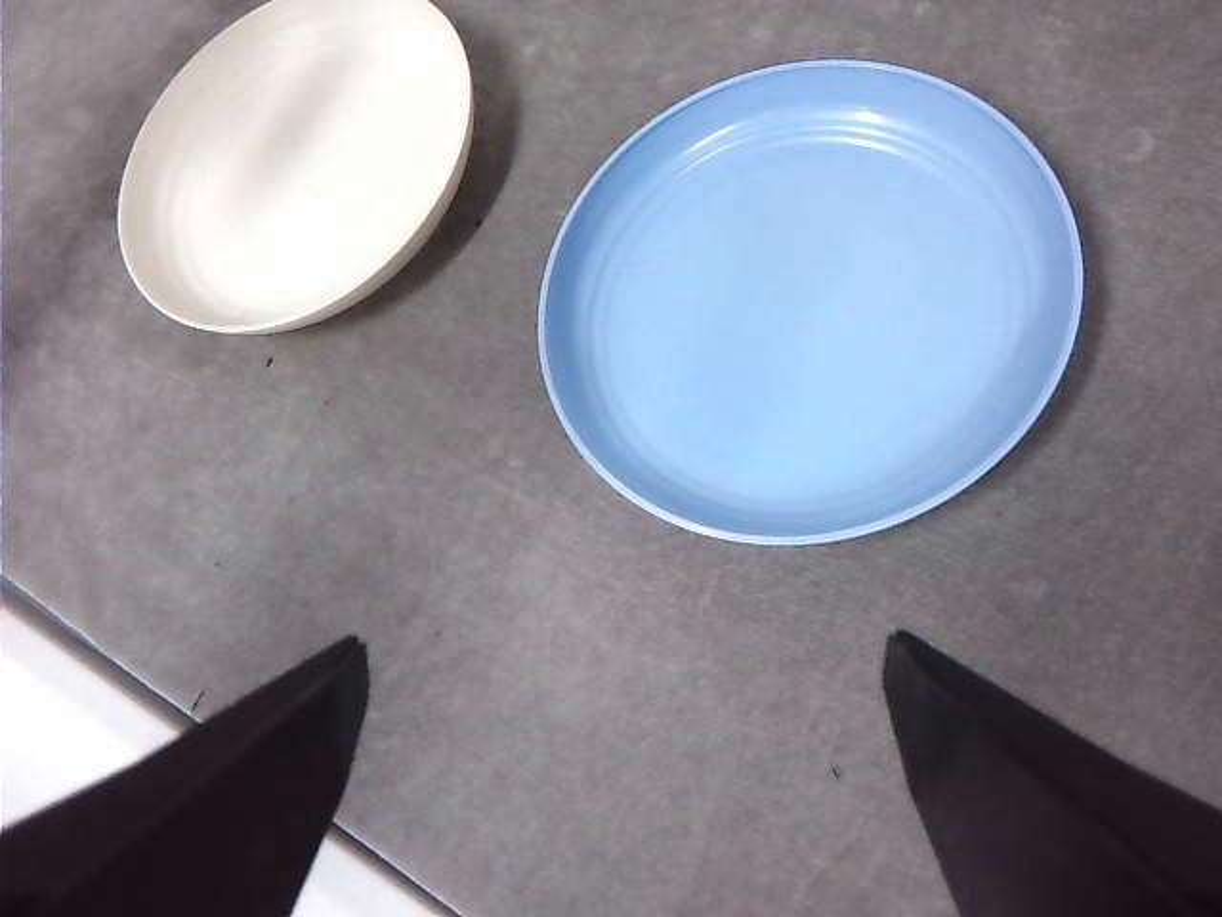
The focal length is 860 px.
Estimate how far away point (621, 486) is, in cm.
32.4
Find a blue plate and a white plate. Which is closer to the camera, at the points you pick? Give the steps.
Blue plate: pixel (812, 297), depth ≈ 34.5 cm
White plate: pixel (298, 157), depth ≈ 45.0 cm
Depths: 34.5 < 45.0
Answer: blue plate
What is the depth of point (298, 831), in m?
0.102
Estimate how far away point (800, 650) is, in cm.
30.6
